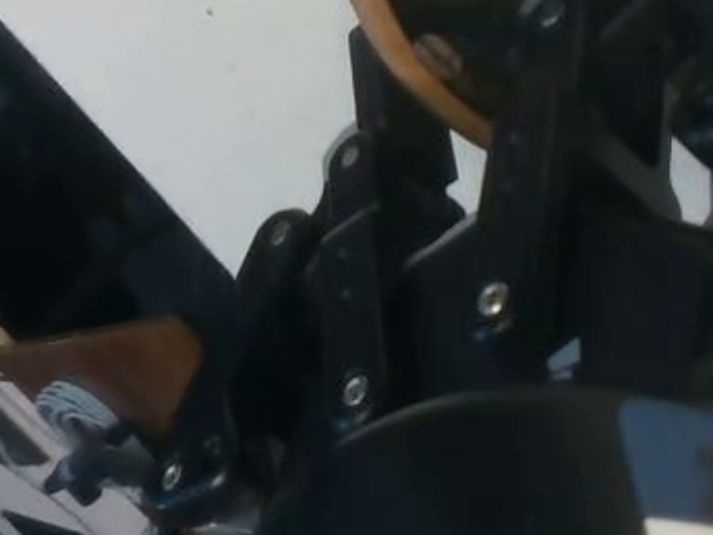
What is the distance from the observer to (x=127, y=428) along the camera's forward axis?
113.1 cm

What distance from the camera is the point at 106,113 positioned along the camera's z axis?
2.264ft

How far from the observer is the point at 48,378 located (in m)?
1.180

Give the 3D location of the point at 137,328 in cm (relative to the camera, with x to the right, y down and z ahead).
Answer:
(-17.3, 4.9, 98.9)

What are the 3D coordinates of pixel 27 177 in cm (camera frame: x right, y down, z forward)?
(-40.6, -11.1, 153.3)

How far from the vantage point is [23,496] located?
5.311 ft

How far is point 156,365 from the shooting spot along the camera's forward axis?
101.2cm

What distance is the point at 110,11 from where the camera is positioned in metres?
0.615

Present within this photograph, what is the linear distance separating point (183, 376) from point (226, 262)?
0.276 meters

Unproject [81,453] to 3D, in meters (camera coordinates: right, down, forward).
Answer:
(-0.254, 0.172, 1.161)

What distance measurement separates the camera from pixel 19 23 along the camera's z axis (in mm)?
673

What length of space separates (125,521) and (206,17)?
0.941 m

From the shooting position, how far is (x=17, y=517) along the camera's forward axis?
5.606 feet

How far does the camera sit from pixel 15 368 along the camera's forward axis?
3.987 ft

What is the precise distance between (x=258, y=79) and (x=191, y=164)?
106 mm
